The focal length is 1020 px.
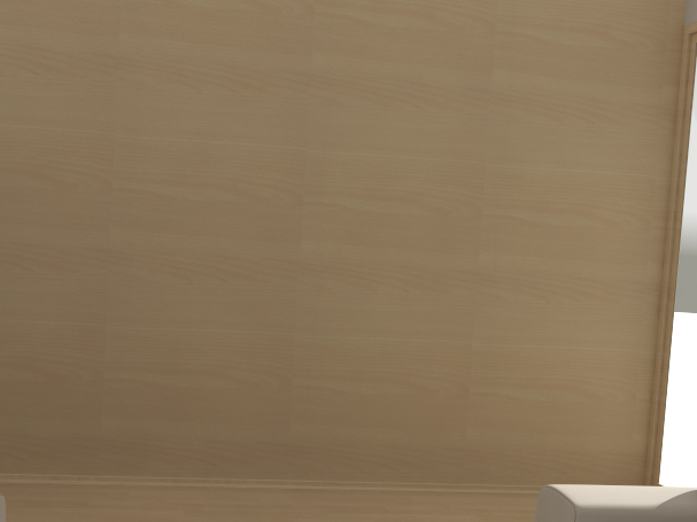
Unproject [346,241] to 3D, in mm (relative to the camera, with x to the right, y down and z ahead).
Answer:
(-12, -104, 5550)

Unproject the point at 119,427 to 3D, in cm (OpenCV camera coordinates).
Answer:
(-121, 89, 539)

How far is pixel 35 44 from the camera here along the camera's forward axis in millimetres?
5269

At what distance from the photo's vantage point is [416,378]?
5634 millimetres

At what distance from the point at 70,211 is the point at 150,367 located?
0.91 metres

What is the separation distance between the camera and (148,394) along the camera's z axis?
5406 mm

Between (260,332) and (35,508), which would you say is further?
(260,332)

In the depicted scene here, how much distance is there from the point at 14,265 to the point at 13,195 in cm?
36

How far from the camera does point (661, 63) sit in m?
5.80

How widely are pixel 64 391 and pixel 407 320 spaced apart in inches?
73.6

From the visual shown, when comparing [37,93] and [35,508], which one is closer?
[35,508]

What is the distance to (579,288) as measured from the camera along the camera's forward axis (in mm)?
5765

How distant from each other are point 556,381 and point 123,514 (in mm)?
2504

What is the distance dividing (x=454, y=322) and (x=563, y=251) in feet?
2.44

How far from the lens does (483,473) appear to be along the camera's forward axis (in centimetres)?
571

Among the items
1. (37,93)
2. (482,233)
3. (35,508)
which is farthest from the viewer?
(482,233)

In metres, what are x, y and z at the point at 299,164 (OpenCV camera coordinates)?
(-0.26, -0.51, 5.50)

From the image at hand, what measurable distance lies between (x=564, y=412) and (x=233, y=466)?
190 centimetres

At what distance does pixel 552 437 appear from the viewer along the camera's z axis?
5769 millimetres

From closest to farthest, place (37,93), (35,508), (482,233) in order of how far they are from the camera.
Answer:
1. (35,508)
2. (37,93)
3. (482,233)

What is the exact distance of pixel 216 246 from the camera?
5438mm

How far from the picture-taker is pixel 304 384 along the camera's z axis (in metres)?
5.54

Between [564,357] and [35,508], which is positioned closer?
[35,508]
